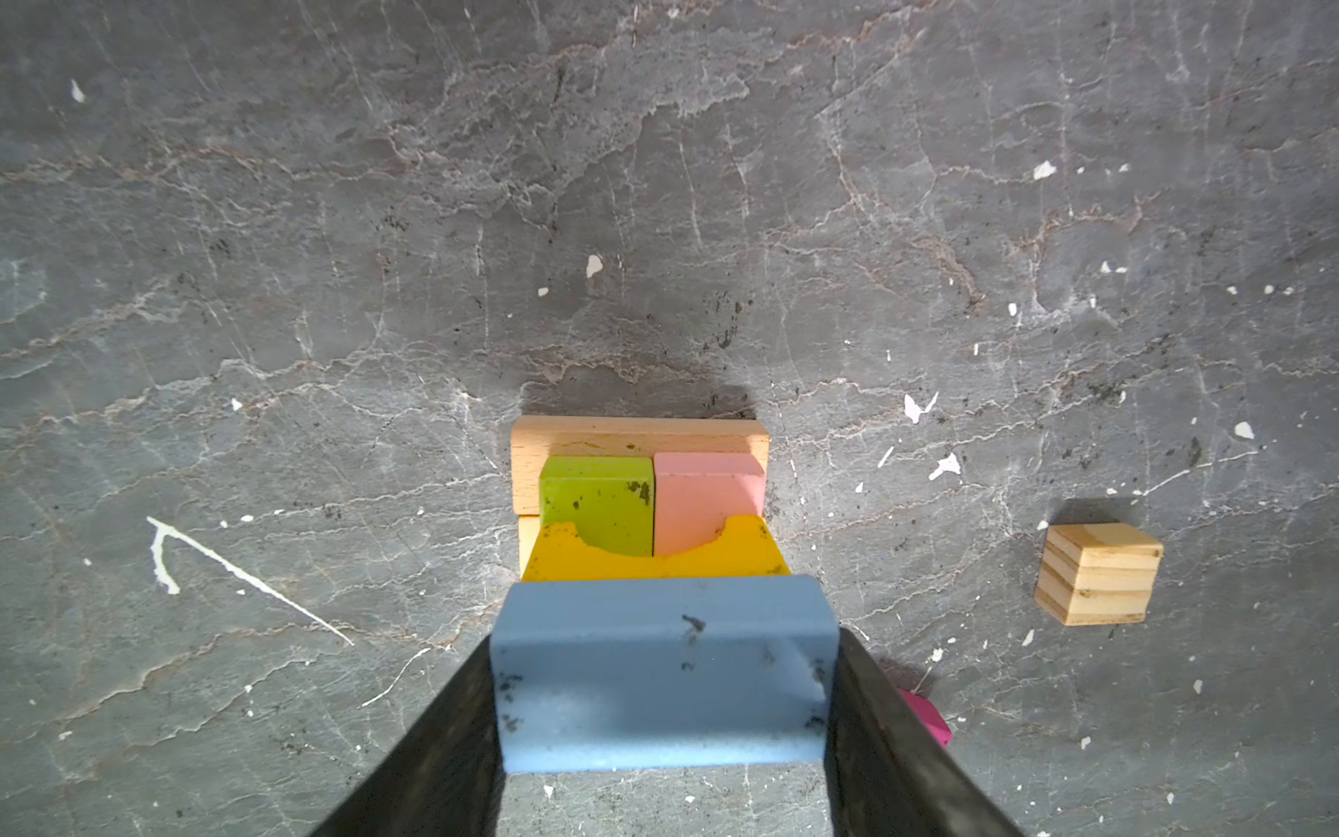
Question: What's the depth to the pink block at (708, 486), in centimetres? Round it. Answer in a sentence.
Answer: The depth of the pink block at (708, 486) is 12 centimetres.

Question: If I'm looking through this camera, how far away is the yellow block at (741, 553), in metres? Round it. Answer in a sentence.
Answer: Measured from the camera, the yellow block at (741, 553) is 0.11 metres away.

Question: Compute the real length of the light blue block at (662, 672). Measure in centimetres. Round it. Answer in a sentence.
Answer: The longest measurement of the light blue block at (662, 672) is around 6 centimetres.

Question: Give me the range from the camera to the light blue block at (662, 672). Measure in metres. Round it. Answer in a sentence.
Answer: The distance from the camera to the light blue block at (662, 672) is 0.08 metres.

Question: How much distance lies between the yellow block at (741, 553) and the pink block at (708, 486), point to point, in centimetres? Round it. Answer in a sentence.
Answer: The distance separating the yellow block at (741, 553) and the pink block at (708, 486) is roughly 2 centimetres.

